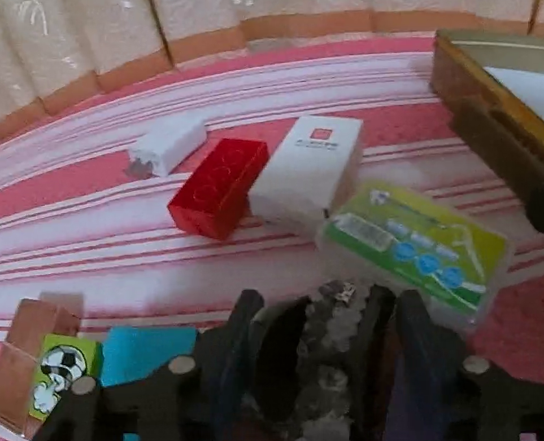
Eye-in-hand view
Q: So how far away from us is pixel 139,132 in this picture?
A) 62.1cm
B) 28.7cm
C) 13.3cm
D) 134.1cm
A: B) 28.7cm
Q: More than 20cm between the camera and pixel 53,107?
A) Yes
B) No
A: A) Yes
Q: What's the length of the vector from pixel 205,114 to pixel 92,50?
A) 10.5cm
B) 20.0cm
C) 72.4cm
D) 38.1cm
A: B) 20.0cm
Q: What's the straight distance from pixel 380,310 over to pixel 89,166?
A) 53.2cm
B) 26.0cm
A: B) 26.0cm
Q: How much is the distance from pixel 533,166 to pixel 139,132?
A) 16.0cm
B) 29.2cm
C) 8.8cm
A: B) 29.2cm
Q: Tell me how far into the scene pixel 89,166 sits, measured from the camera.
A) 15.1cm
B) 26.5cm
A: B) 26.5cm
